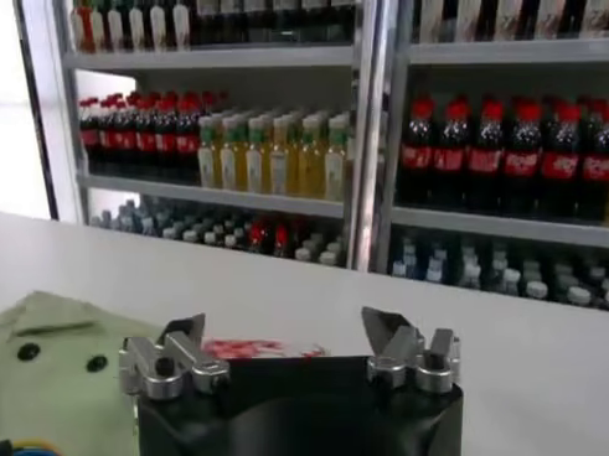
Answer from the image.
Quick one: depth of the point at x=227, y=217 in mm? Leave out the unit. 1352
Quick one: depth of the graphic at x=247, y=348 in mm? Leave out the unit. 344
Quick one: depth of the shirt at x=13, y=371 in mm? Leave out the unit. 308
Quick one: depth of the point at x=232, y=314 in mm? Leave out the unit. 406
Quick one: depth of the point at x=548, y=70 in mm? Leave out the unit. 1091
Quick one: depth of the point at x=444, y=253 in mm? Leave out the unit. 1100
